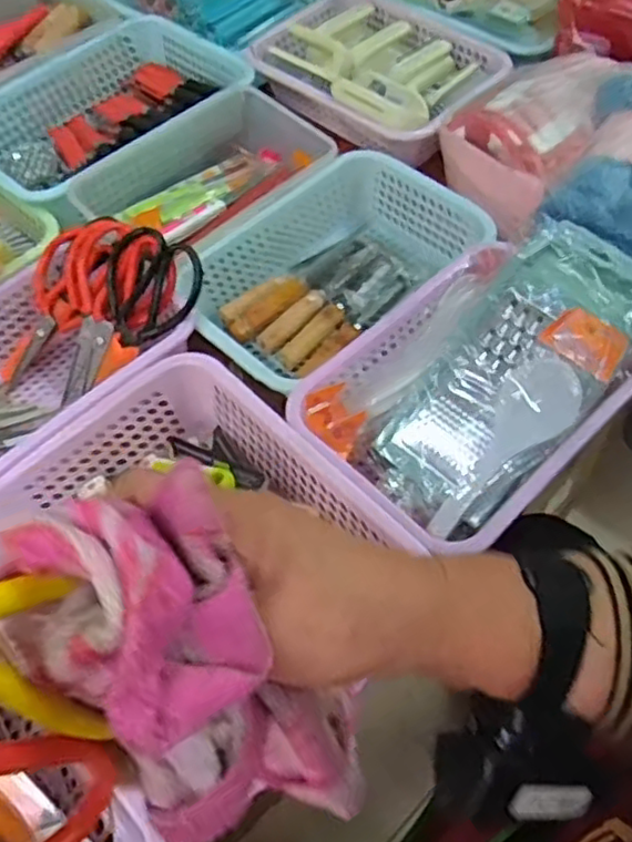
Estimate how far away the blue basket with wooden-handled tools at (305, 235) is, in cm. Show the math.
Edges: (213, 345), (433, 181)
Actual size ~ 30.0 cm
Apparent size = sqrt((433 - 213)**2 + (345 - 181)**2) = 274 px
Focal length ~ 730 px
Distance = focal length * actual size / apparent size = 730 * 30.0 / 274 = 79.9 cm
